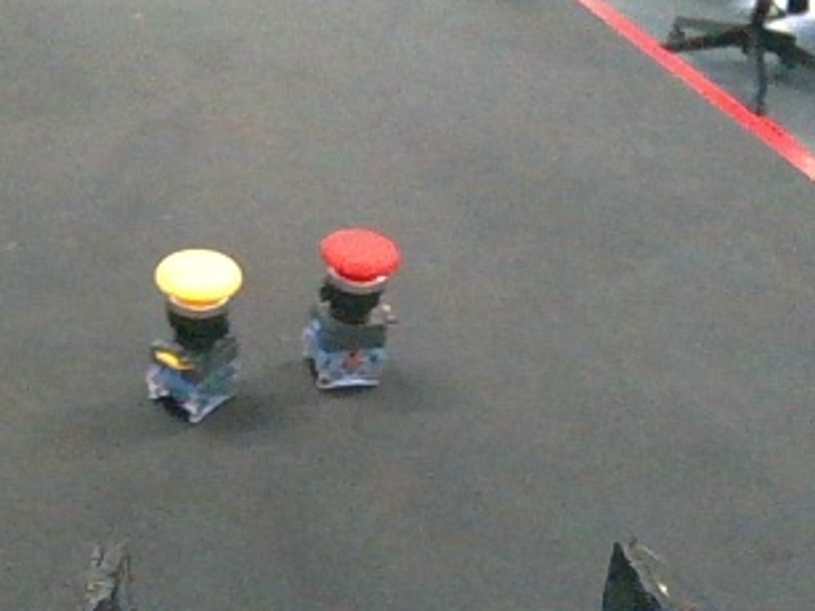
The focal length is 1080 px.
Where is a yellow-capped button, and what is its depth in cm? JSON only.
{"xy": [197, 280], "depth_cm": 49.3}
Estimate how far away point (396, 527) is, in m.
0.483
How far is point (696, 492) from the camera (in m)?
0.521
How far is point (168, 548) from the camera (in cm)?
46.2
